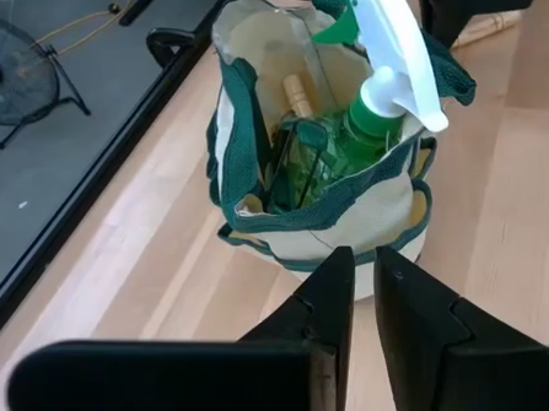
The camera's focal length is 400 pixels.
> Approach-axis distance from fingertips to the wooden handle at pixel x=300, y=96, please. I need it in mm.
Measured along the approach axis, the fingertips are short of the wooden handle at pixel x=300, y=96 by 251mm.
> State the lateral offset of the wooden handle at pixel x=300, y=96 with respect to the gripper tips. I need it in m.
The off-center distance of the wooden handle at pixel x=300, y=96 from the gripper centerline is 0.032m to the left.
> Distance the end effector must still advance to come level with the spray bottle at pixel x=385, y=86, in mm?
Only counting the approach direction, the spray bottle at pixel x=385, y=86 is forward of the fingertip plane by 105mm.
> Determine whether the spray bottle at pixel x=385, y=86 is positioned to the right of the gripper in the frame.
yes
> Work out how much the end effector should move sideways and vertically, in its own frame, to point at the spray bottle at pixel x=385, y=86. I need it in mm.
In the tool frame, pointing the fingers straight at the spray bottle at pixel x=385, y=86 calls for a shift of 19mm to the right and 38mm up.
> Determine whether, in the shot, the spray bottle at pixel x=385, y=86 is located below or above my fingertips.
The spray bottle at pixel x=385, y=86 appears above the fingertips in the shot.
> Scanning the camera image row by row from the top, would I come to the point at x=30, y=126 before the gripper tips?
Yes.
